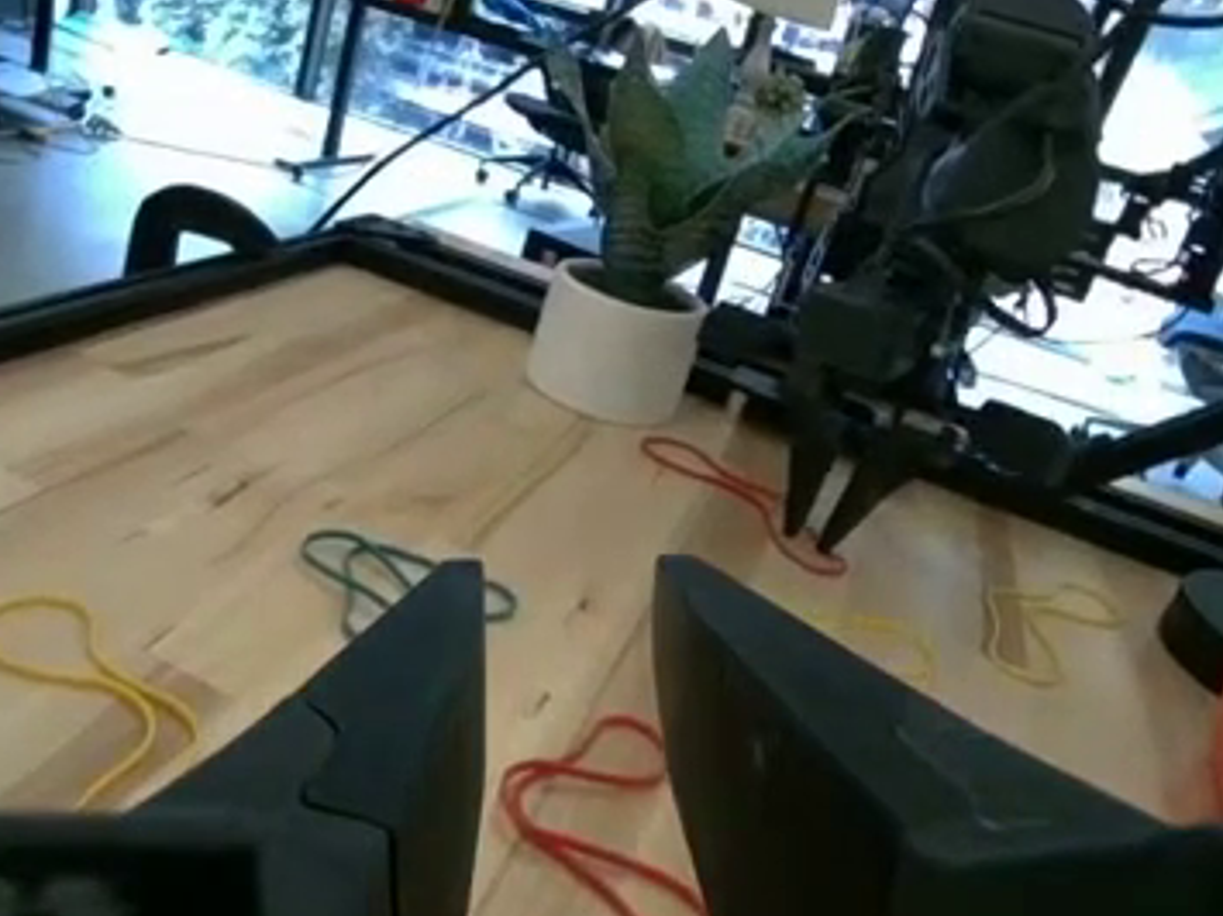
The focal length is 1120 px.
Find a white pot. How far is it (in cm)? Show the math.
Location: (614, 349)
Opposite edges: (541, 321), (692, 371)
Apparent size = sqrt((692 - 541)**2 + (371 - 321)**2) = 159 px
Actual size ~ 9.8 cm
Distance from the camera = focal length * actual size / apparent size = 1120 * 9.8 / 159 = 69.0 cm
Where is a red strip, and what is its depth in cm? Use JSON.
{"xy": [566, 848], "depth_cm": 33.7}
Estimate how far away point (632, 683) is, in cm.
42.7
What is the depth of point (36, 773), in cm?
31.2
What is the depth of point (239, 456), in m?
0.516
